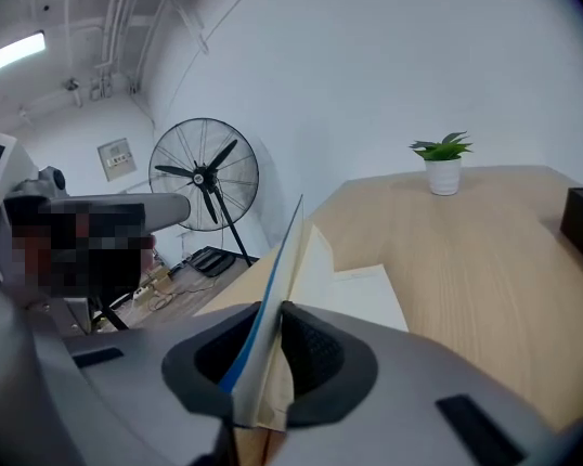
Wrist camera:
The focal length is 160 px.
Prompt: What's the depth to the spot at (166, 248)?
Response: approximately 208.2 cm

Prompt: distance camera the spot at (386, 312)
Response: approximately 17.9 cm

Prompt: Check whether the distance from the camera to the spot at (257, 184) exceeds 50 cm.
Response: yes

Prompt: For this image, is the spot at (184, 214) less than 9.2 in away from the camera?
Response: yes

